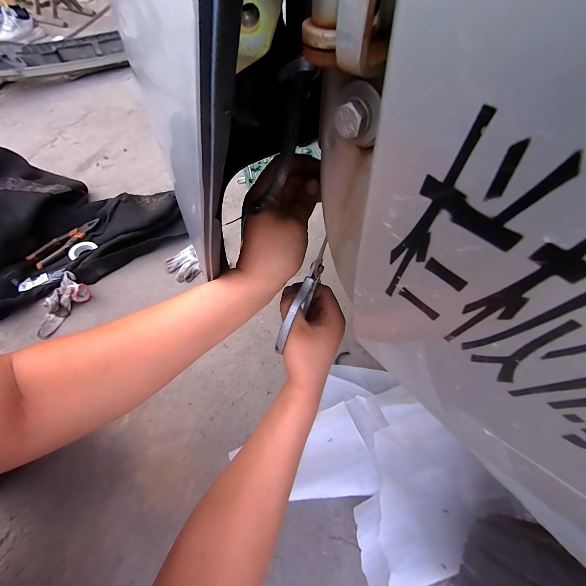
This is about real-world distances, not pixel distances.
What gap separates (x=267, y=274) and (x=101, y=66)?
1797mm

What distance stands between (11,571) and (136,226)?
2.474 ft

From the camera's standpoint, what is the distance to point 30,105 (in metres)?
1.171

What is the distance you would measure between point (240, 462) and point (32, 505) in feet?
1.760

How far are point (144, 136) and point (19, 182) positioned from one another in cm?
51.2

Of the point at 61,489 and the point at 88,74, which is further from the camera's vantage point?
the point at 88,74

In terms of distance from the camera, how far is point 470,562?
14.75 inches

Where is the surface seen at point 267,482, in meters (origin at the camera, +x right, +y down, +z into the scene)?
(-0.028, 0.206, 0.281)

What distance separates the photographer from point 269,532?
26.9cm

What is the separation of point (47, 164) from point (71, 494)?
43.65 inches

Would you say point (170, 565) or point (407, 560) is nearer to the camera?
point (170, 565)

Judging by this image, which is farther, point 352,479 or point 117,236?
point 117,236

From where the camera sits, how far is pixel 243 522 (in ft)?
0.859

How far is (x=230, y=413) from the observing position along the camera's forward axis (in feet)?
1.937

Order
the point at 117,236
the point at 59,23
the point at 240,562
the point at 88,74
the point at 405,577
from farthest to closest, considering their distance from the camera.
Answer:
the point at 59,23
the point at 88,74
the point at 117,236
the point at 405,577
the point at 240,562

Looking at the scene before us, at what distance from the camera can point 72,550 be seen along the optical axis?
47.9cm

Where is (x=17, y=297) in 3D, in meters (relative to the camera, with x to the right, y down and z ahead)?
(-0.692, 0.012, 0.650)

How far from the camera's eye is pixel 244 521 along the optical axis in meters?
0.262

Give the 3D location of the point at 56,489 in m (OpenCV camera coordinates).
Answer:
(-0.476, 0.397, 0.520)

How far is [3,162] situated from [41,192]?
15.6 centimetres

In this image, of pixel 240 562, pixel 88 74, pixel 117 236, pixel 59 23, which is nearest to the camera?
pixel 240 562

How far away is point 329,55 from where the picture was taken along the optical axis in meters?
0.083

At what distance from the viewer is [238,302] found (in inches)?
10.33
